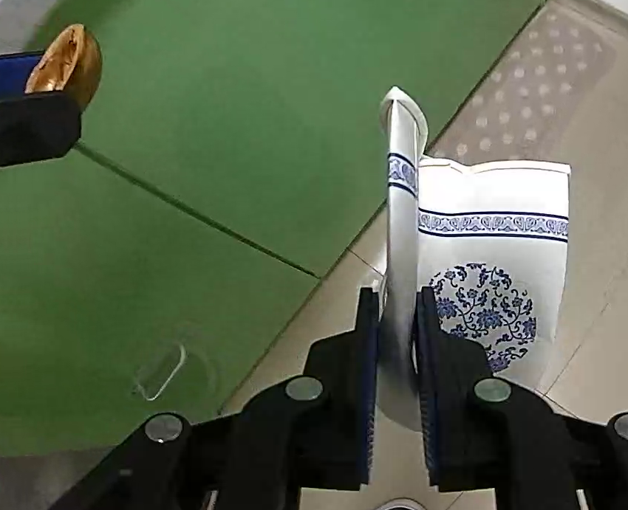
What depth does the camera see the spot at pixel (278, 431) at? about 7.3 cm
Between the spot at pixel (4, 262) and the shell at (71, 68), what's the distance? about 27.7 cm
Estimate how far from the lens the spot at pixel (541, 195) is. about 13.1 cm
